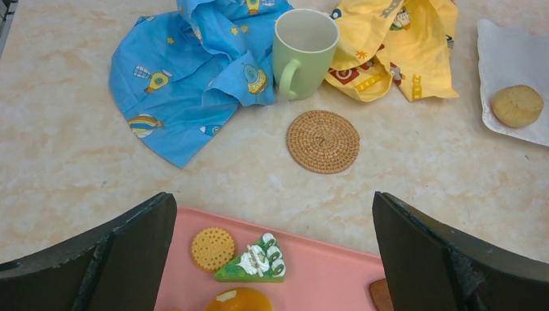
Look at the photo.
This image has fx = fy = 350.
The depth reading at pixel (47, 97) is 18.6 inches.
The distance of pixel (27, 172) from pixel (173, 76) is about 8.5 inches.
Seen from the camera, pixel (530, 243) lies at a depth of 16.6 inches.
